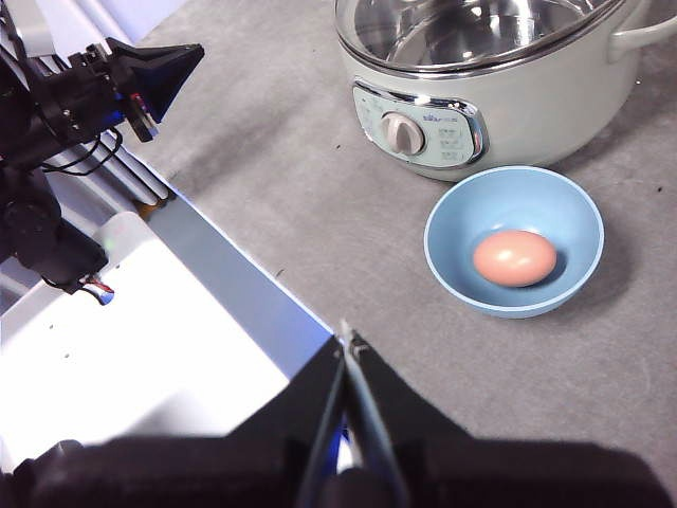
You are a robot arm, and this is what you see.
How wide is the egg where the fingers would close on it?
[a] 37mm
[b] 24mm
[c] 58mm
[c]

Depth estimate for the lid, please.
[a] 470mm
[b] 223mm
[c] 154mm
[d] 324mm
[a]

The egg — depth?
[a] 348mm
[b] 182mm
[a]

